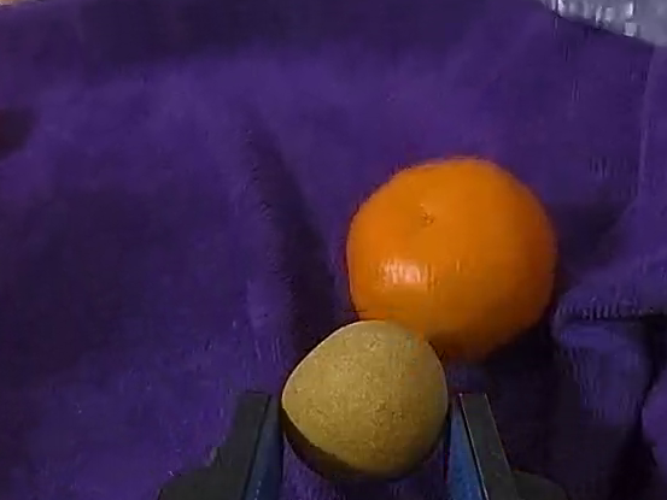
1. Direction in the image for moving the towel near column 133, row 275 to the small yellow-brown fruit near column 364, row 398? Answer up or down.
down
2. In the photo, is the small yellow-brown fruit near column 364, row 398 further right or further left than the towel near column 133, row 275?
right
3. is the small yellow-brown fruit near column 364, row 398 too wide for a gripper opening of 0.06 metres? (Y/N)
N
4. To be at the towel near column 133, row 275, must the small yellow-brown fruit near column 364, row 398 go farther from the camera or closer to it?
farther
